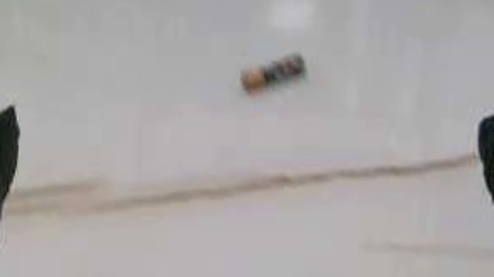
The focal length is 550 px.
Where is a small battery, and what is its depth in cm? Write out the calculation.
Position in the image: (285, 68)
Endpoints: (242, 83), (303, 63)
Apparent size = √((303 − 242)² + (83 − 63)²) = 64 px
Physical size ≈ 4.3 cm
Depth = focal length × physical size ÷ apparent size = 550 × 4.3 ÷ 64 = 37.0 cm
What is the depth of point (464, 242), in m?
0.26
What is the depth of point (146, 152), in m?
0.34
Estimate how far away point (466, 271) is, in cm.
24.8
